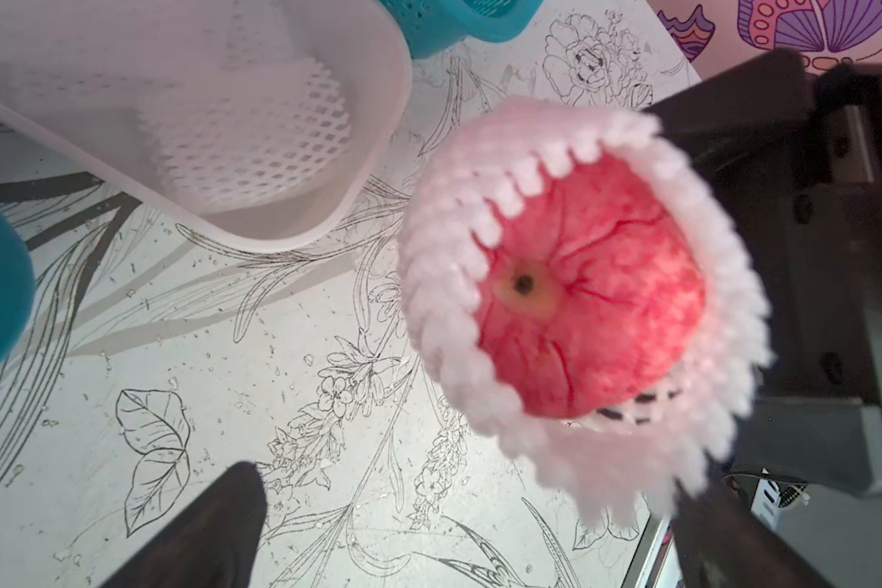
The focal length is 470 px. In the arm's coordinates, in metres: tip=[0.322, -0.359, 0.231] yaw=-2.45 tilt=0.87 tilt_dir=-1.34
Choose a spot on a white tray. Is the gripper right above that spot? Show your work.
White tray: at (387, 106)
Where the gripper would land: (304, 414)
Error right in the picture ≈ 0.023 m
Error up in the picture ≈ 0.165 m
Picture right, in the arm's axes = (cos(yaw), sin(yaw)) = (cos(-2.45), sin(-2.45)) = (-0.770, -0.638)
Picture up, in the arm's axes = (-sin(yaw), cos(yaw)) = (0.638, -0.770)
Move = error right · picture right + error up · picture up = 0.023 · (-0.770, -0.638) + 0.165 · (0.638, -0.770) = (0.088, -0.142) m
New position = tip + move = (0.322, -0.359) + (0.088, -0.142) = (0.410, -0.501) m
Length of the move = √(0.088² + (-0.142)²) = 0.167 m
Lined up (within 0.02 m)? 0.167 ≥ 0.02, so no
